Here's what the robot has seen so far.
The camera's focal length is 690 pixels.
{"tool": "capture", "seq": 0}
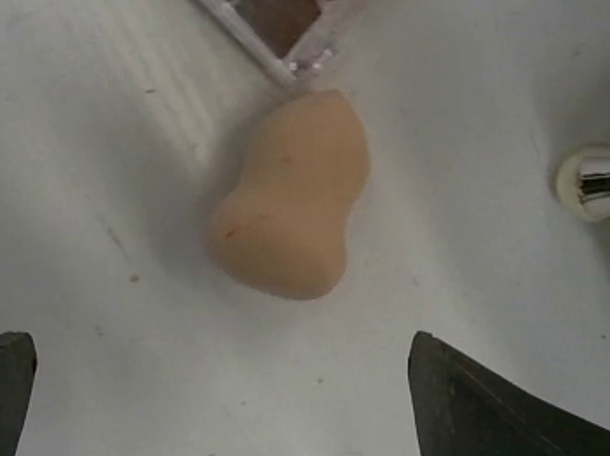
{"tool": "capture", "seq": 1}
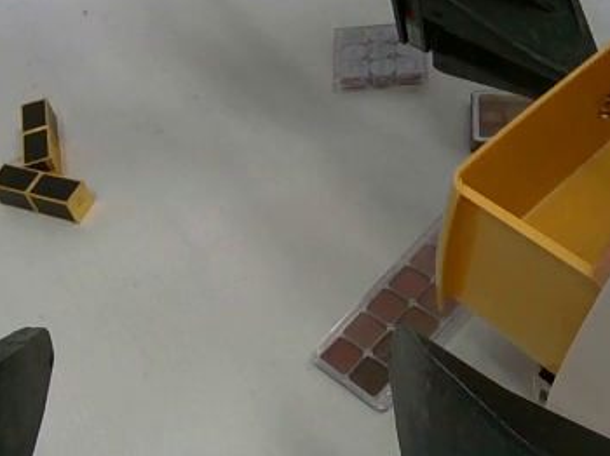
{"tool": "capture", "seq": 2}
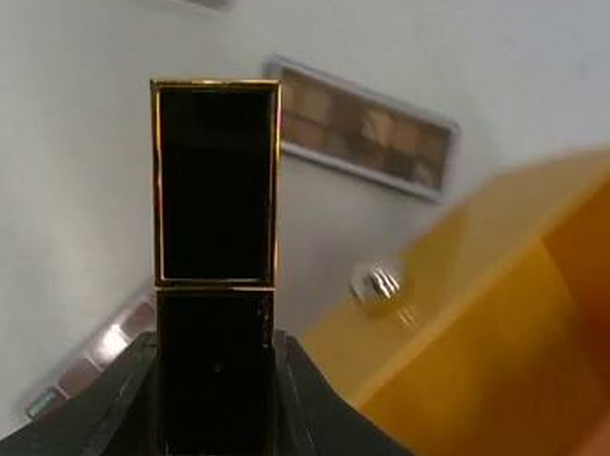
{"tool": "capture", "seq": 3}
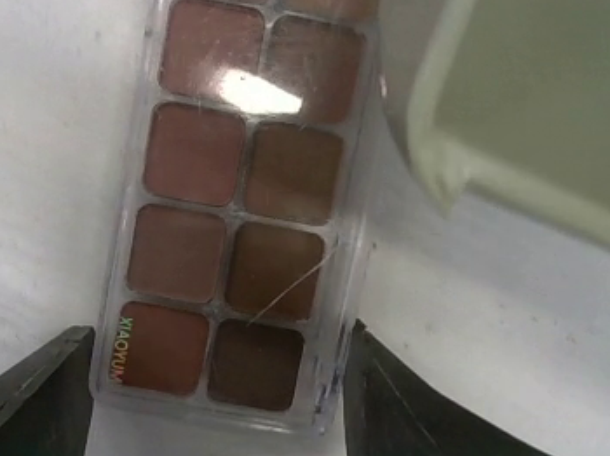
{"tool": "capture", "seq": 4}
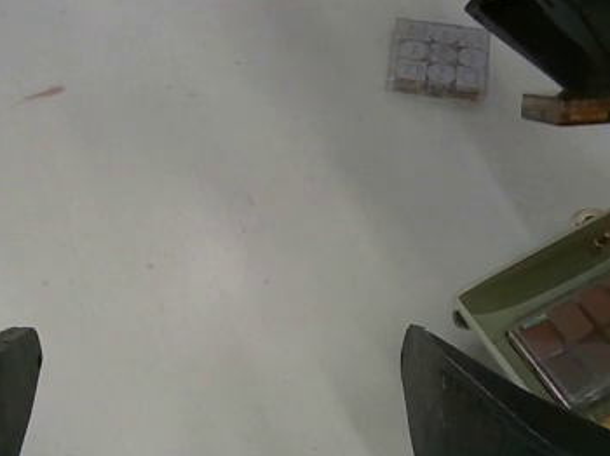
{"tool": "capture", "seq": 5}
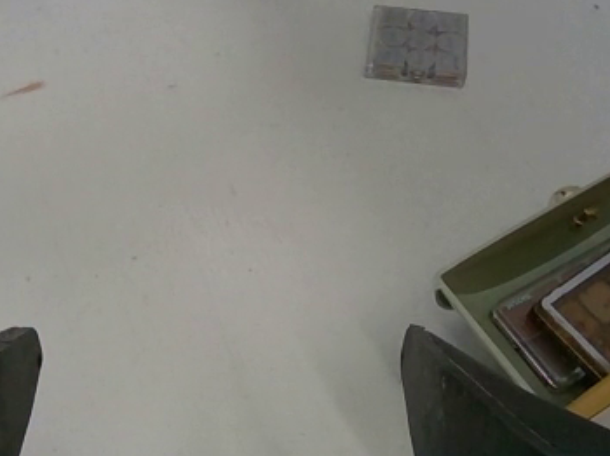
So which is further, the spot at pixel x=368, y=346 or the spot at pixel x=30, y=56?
spot at pixel x=30, y=56

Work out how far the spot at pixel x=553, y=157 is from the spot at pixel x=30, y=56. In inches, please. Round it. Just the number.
15

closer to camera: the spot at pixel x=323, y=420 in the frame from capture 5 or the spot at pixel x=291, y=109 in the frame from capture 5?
spot at pixel x=323, y=420 in the frame from capture 5

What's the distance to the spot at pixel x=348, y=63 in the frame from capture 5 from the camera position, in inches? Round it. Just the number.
20

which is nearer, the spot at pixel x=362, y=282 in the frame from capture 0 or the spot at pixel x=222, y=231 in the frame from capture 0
spot at pixel x=222, y=231 in the frame from capture 0

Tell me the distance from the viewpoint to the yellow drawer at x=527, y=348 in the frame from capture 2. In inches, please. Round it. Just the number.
15

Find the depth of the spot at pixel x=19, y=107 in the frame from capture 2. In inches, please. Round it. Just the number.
14

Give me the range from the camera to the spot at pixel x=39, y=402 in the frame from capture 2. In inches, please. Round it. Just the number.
13

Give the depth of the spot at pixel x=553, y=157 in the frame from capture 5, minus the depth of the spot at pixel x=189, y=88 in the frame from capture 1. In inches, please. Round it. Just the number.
-4

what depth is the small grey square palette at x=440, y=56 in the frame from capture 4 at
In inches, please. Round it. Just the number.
20

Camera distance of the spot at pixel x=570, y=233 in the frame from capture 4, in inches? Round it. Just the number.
13

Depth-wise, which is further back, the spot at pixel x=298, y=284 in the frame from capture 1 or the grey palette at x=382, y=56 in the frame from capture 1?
grey palette at x=382, y=56 in the frame from capture 1

